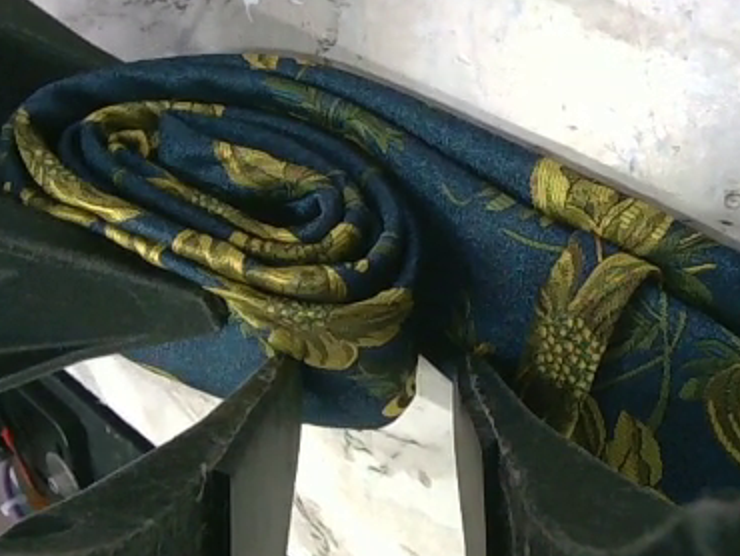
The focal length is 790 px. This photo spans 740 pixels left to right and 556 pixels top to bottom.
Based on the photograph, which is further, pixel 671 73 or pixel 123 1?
pixel 123 1

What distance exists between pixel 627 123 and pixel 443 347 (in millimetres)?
53

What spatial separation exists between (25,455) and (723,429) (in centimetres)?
38.7

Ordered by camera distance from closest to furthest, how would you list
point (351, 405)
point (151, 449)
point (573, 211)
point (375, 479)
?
point (573, 211), point (351, 405), point (375, 479), point (151, 449)

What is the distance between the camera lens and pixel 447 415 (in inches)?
6.85

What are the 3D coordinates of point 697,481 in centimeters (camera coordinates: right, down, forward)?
(4.8, 3.0, 11.4)

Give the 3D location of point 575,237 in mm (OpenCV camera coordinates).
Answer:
(32, -6, 121)

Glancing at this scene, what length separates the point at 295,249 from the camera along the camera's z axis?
130mm

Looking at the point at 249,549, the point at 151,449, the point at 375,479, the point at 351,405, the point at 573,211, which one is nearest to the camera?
the point at 249,549

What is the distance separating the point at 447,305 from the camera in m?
0.139

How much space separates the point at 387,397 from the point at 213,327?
3.3cm

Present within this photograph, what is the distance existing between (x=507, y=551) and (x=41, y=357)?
10.9cm

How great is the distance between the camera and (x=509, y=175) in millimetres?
129

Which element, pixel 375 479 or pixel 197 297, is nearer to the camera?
pixel 197 297

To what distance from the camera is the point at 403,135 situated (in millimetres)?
140

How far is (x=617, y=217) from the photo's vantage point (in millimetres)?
118

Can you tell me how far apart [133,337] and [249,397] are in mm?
39

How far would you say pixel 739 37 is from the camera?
0.102 m

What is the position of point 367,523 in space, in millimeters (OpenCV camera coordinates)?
(-1, 67, 215)

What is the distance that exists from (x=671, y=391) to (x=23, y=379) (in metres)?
0.117

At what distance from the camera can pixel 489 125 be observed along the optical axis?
13.7 cm

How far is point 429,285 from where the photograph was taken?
14.1 centimetres
